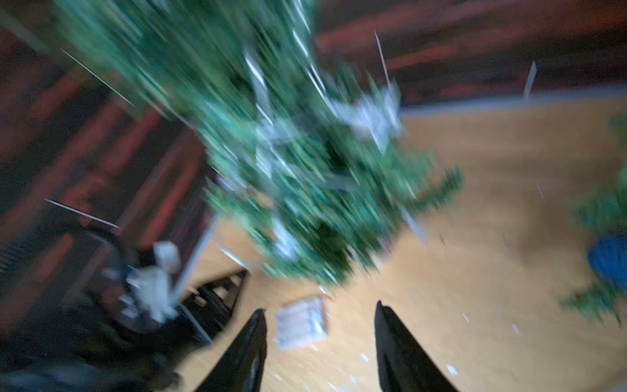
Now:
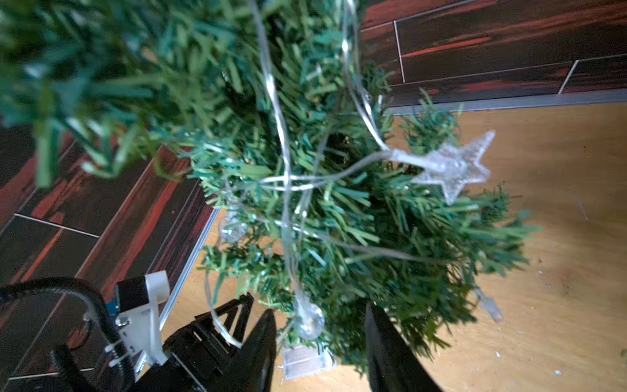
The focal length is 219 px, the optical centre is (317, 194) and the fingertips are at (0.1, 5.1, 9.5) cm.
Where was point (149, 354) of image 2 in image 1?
[162, 308]
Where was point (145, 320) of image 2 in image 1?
[158, 284]
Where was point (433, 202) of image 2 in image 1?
[374, 154]
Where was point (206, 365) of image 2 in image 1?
[210, 319]
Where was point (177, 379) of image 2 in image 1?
[185, 329]
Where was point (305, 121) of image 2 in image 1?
[282, 96]
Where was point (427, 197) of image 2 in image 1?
[370, 150]
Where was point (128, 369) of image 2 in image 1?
[145, 317]
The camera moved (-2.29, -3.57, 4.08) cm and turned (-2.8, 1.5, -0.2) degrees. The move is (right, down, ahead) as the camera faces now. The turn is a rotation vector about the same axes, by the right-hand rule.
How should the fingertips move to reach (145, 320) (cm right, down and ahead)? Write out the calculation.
Match in image 1: (158, 284)
Lens distortion: small
Corrected for the turn = (158, 284) rotated by (2.8, -1.5, 0.2) degrees = (152, 273)
Parallax in y = 273 - 320 = -47 px
Pixels from centre = 273 - 194 = 79 px
Depth = (focal length · move down - pixels from centre · move ahead) / parallax = (219 · (-3.57) - 79 · 4.08) / (-47) = (-781.83 - 322.32) / (-47) = -1104.15 / (-47) = 23.5 cm
Right of the camera ≈ -18.5 cm
Down from the camera ≈ 12.7 cm
Offset = (right, down, depth) - fingertips = (-18.5, 12.7, 23.5) - (0.1, 5.1, 9.5) = (-18.6, 7.6, 14.0) cm
Between the fingers? no
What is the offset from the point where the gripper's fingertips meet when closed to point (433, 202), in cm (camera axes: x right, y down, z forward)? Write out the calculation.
Match in image 1: (374, 154)
Lens distortion: small
Corrected for the turn = (374, 154) rotated by (2.8, -1.5, 0.2) degrees = (369, 143)
Parallax in x = 369 - 433 = -64 px
Pixels from centre = 369 - 317 = 52 px
Depth = (focal length · move right - pixels from centre · move ahead) / parallax = (219 · (-2.29) - 52 · 4.08) / (-64) = (-501.51 - 212.16) / (-64) = -713.67 / (-64) = 11.2 cm
Right of the camera = (x - centre x) · depth / focal length = (433 - 317) · 11.2 / 219 = 5.9 cm
Down from the camera = (y - centre y) · depth / focal length = (202 - 194) · 11.2 / 219 = 0.4 cm
Offset = (right, down, depth) - fingertips = (5.9, 0.4, 11.2) - (0.1, 5.1, 9.5) = (5.8, -4.7, 1.7) cm
Between the fingers? no
